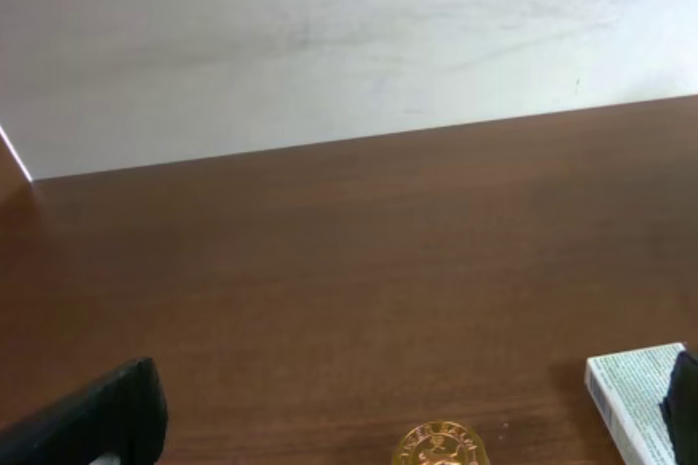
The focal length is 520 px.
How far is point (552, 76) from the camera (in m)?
0.585
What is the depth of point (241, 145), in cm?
63.9
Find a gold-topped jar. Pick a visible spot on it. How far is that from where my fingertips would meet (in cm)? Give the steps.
Where the fingertips would meet: pixel (416, 382), depth ≈ 9.5 cm
Gold-topped jar: pixel (442, 452), depth ≈ 20.7 cm
Forward = object depth − fingertip depth = 20.7 − 9.5 = 11.2 cm
Right of the fingertips ≈ 0.9 cm
Down from the fingertips ≈ 6.8 cm
Straight-line distance = √(forward² + right² + down²) = √(11.2² + 0.9² + 6.8²) = 13.1 cm
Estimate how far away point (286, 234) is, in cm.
46.5
